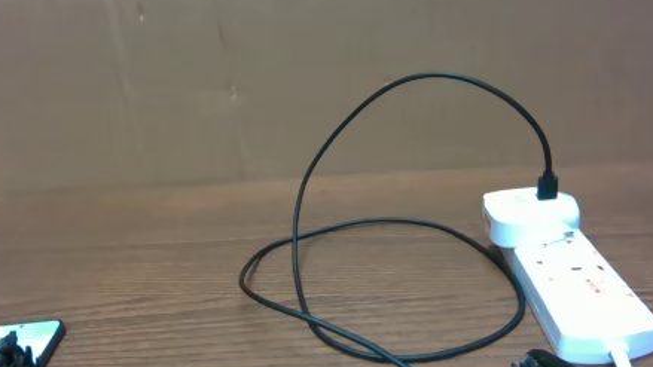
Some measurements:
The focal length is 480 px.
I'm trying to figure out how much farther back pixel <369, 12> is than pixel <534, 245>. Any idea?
16.0 cm
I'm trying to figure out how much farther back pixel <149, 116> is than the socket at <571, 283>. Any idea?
26.8 cm
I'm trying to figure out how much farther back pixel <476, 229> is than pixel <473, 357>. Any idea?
15.0 cm
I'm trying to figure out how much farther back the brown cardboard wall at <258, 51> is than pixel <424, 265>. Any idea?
14.8 cm
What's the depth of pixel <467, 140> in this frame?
61.0 cm
